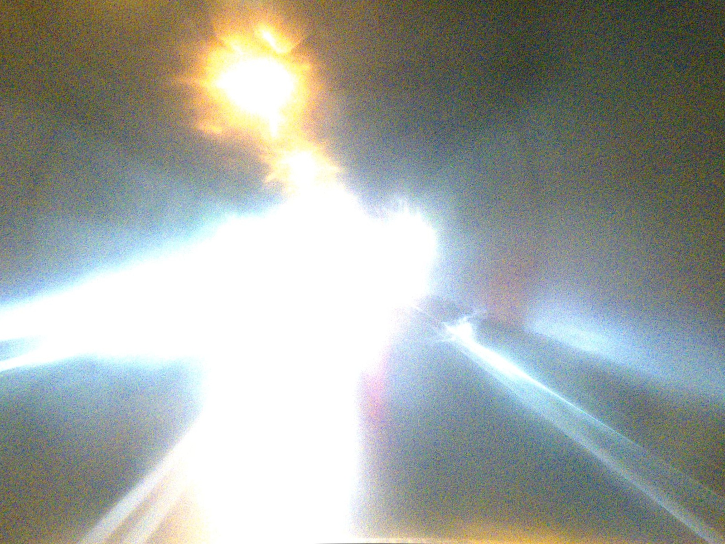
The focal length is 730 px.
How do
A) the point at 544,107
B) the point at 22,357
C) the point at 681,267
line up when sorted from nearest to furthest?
the point at 681,267 → the point at 22,357 → the point at 544,107

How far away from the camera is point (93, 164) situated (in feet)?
58.9

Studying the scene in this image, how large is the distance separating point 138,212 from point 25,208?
7.07 m

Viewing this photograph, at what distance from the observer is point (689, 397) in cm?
750

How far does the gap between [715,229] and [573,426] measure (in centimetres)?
266

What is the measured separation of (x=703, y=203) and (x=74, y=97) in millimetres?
12199

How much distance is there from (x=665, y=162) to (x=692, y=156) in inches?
31.4

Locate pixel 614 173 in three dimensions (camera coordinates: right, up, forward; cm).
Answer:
(368, 137, 1061)

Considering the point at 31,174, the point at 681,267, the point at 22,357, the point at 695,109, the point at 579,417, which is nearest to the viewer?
the point at 579,417

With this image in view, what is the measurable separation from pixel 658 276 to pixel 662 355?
98 cm

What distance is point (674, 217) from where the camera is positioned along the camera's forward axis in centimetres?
874

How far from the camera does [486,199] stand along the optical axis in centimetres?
2055

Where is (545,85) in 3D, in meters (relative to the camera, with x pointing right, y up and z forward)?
(3.28, 3.18, 13.01)

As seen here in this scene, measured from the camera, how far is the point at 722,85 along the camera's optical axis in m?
7.34

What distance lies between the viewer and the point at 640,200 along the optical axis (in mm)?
9804

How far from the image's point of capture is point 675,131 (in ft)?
28.0

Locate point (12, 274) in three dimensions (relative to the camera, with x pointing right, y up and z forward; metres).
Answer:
(-6.71, -0.05, 14.15)

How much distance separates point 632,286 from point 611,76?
9.16 feet

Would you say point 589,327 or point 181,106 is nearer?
point 589,327

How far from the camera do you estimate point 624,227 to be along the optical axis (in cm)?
1056

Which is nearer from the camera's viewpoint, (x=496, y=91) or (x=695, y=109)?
(x=695, y=109)

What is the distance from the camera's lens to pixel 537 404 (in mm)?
8280

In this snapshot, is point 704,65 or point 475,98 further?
point 475,98
